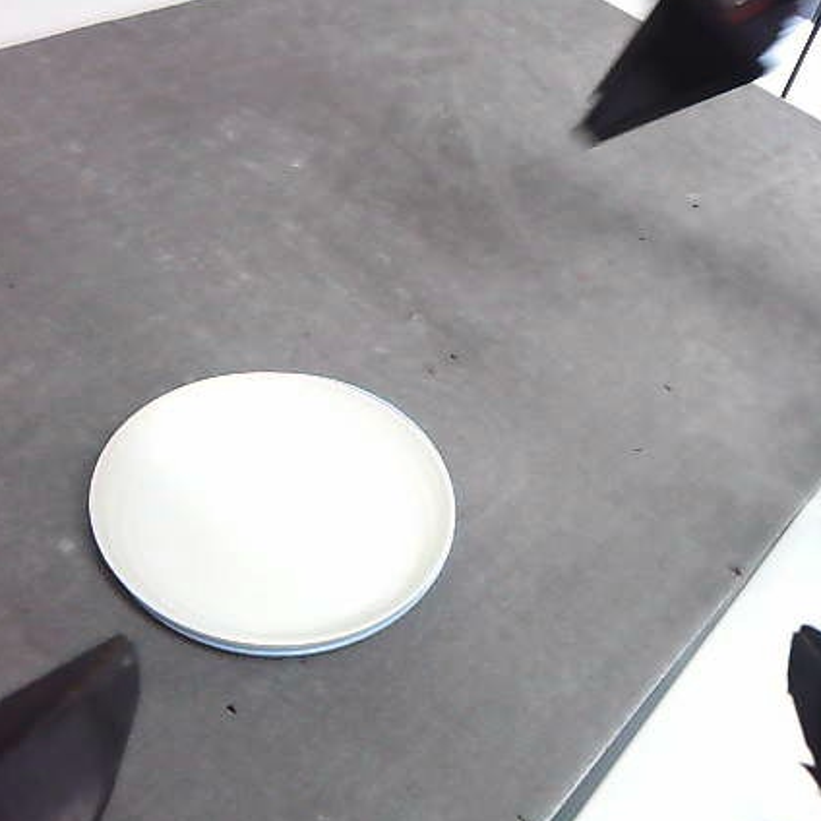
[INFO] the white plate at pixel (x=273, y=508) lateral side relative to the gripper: left
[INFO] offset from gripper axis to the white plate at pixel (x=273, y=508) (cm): left: 12 / down: 15
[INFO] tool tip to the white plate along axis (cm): 38
